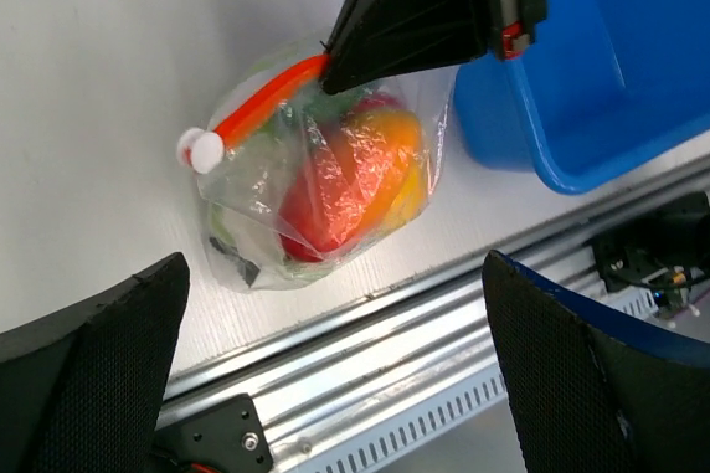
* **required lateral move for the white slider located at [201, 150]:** left
